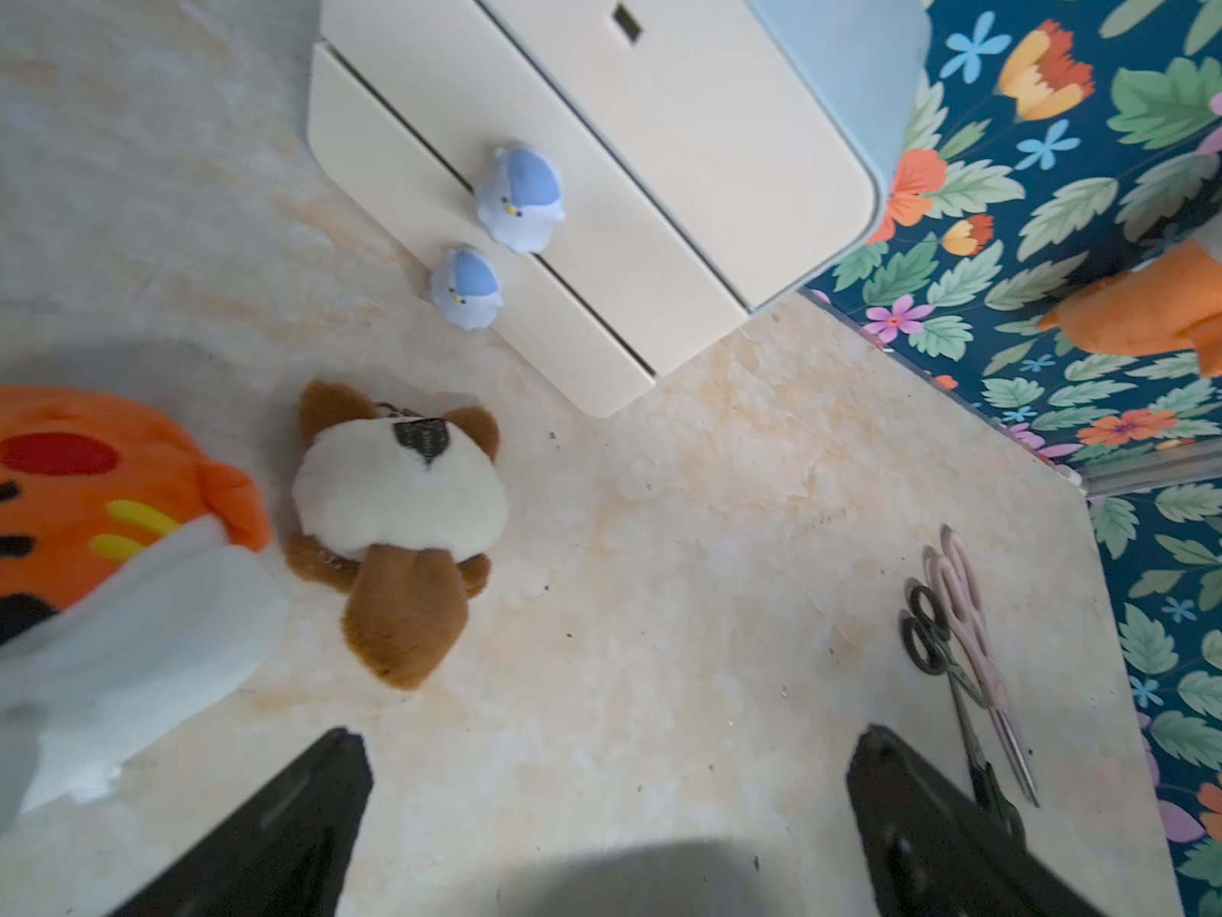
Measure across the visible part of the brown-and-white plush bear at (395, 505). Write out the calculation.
Real size ≈ 8.3 cm
Endpoints: (368, 667), (411, 412)
Size in the image = sqrt((411 - 368)^2 + (667 - 412)^2) = 259 px
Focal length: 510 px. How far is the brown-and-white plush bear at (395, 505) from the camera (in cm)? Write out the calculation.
Distance = focal length * real size / size in the image = 510 * 8.3 / 259 = 16.3 cm
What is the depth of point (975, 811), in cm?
7.3
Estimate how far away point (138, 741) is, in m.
0.122
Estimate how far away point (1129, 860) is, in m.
0.493
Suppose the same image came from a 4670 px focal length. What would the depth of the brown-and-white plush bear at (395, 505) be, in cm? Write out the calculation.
Distance = focal length * real size / size in the image = 4670 * 8.3 / 259 = 149.7 cm
